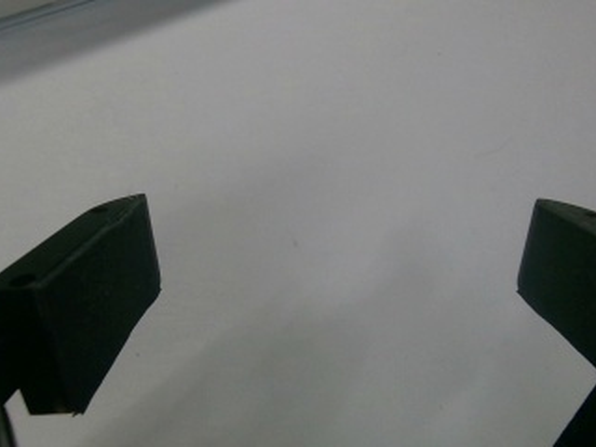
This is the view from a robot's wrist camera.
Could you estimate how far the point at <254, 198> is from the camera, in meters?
0.164 m
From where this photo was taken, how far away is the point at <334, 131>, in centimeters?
18.6 cm
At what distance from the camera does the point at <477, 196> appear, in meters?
0.168 m
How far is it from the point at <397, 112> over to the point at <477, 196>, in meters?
0.057 m
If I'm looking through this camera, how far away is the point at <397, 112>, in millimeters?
195 mm
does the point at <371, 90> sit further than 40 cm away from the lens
No
